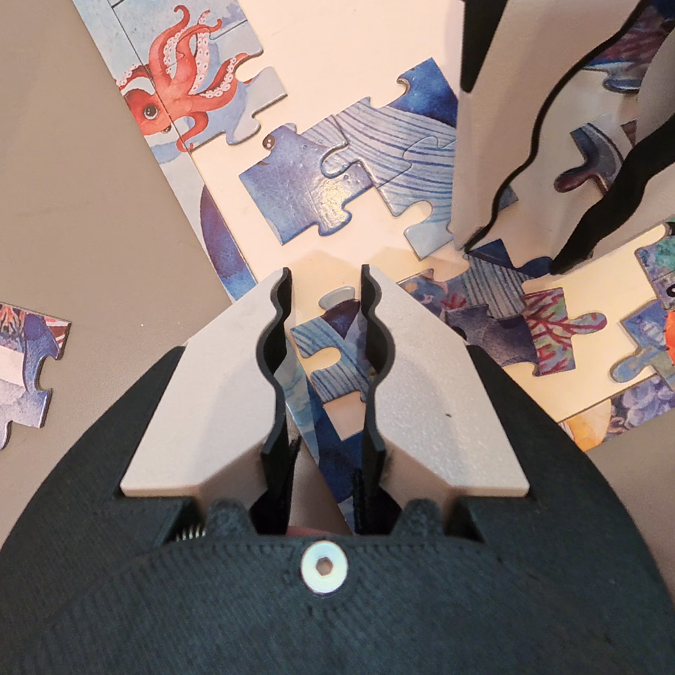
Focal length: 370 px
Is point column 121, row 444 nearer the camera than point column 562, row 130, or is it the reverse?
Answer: point column 121, row 444
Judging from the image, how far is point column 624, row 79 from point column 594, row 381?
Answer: 12.2 centimeters
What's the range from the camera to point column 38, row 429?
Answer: 16.1 centimeters
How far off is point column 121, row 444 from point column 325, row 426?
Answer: 9.7 centimeters
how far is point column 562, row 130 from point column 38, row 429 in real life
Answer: 25.3 centimeters
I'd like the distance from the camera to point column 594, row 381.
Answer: 15.6 centimeters
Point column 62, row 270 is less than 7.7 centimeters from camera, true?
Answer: no
